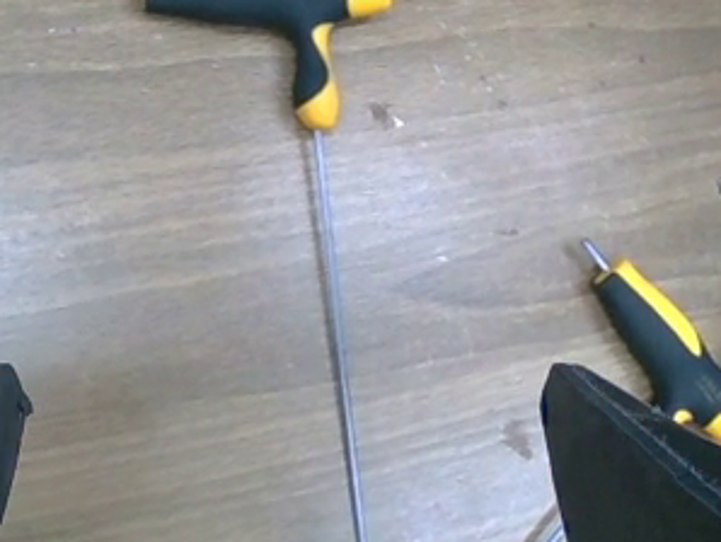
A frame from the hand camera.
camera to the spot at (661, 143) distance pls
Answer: From where the picture was taken, the spot at (661, 143) is about 34.6cm away.
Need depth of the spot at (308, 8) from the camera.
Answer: The spot at (308, 8) lies at roughly 28.8cm from the camera.
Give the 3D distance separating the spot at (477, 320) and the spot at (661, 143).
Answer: From the spot at (477, 320) to the spot at (661, 143) it is 9.8cm.
